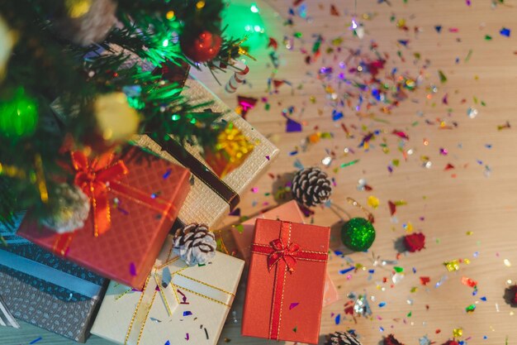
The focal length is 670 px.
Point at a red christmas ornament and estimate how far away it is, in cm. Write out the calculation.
Position in the image: (201, 46)
Edges: (182, 50), (221, 42)
Apparent span = √((221 - 182)² + (50 - 42)²) = 40 px
Actual span ≈ 3.7 cm
Depth = focal length · actual span / apparent span = 670 · 3.7 / 40 = 62.0 cm
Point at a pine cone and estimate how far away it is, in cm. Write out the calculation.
Position in the image: (68, 209)
Edges: (56, 232), (78, 187)
Apparent span = √((78 - 56)² + (232 - 187)²) = 50 px
Actual span ≈ 4.4 cm
Depth = focal length · actual span / apparent span = 670 · 4.4 / 50 = 59.0 cm
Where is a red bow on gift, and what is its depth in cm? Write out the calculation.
Position in the image: (98, 184)
Edges: (95, 159), (103, 232)
Apparent span = √((103 - 95)² + (232 - 159)²) = 73 px
Actual span ≈ 7.1 cm
Depth = focal length · actual span / apparent span = 670 · 7.1 / 73 = 65.2 cm
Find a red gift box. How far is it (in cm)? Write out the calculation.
Position in the image: (120, 215)
Edges: (67, 258), (177, 165)
Apparent span = √((177 - 67)² + (258 - 165)²) = 144 px
Actual span ≈ 14.2 cm
Depth = focal length · actual span / apparent span = 670 · 14.2 / 144 = 66.1 cm
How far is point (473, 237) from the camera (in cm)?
83.4
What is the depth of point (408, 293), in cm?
81.7
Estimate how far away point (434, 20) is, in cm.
86.8
